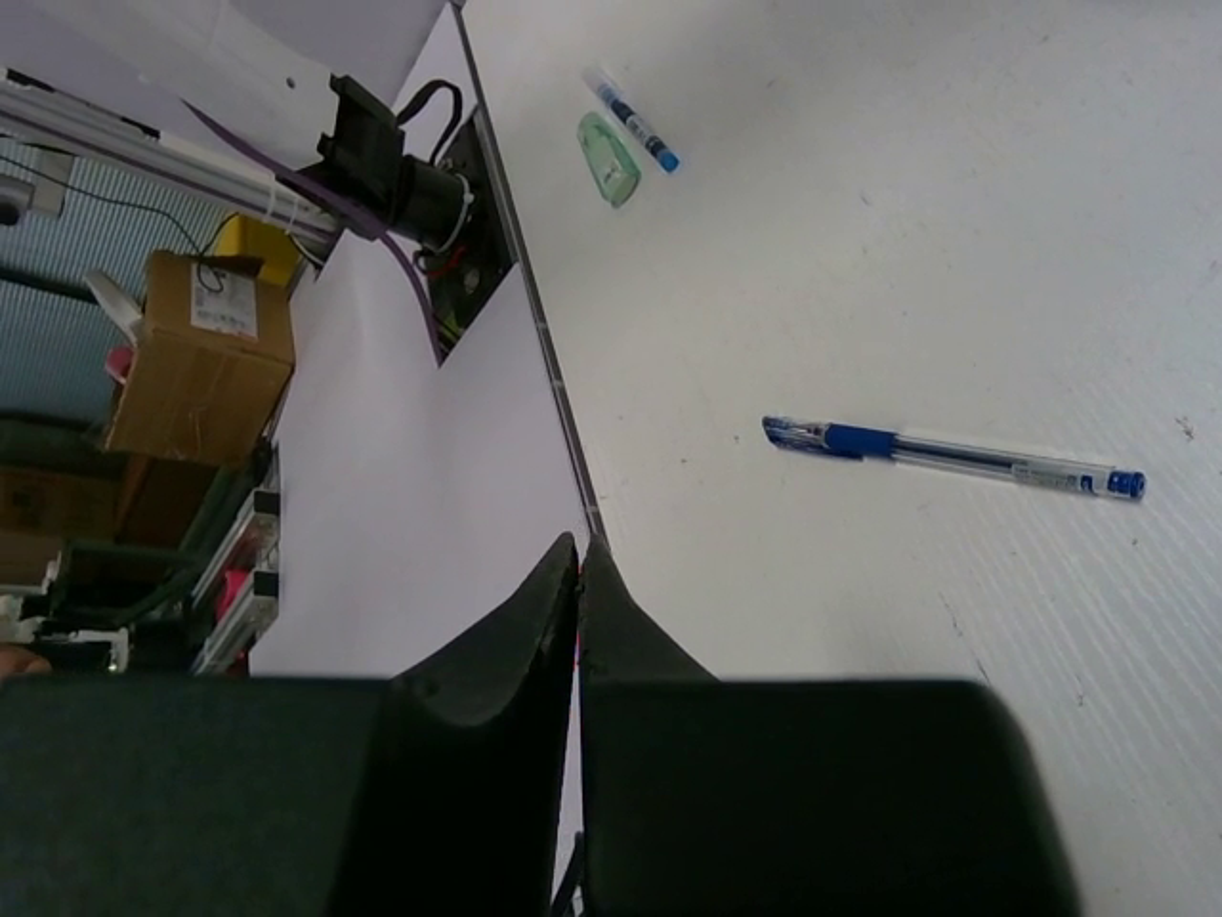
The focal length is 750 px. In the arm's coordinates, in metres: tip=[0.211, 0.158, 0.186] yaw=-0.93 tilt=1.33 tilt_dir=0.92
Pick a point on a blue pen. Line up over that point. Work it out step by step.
Blue pen: at (837, 440)
Where the gripper would land: (969, 622)
Gap right in the image ≈ -0.041 m
Gap up in the image ≈ 0.078 m
Image right, in the arm's axes = (cos(yaw), sin(yaw)) = (cos(-0.93), sin(-0.93)) = (0.598, -0.802)
Image up, in the arm's axes = (-sin(yaw), cos(yaw)) = (0.802, 0.598)
Move = gap right × image right + gap up × image up = -0.041 × (0.598, -0.802) + 0.078 × (0.802, 0.598) = (0.038, 0.080) m
Goal = tip + move = (0.211, 0.158) + (0.038, 0.080) = (0.249, 0.238) m
Distance to move = √(0.038² + 0.080²) = 0.089 m
Lined up to begin with (within 0.02 m)? 0.089 ≥ 0.02, so no
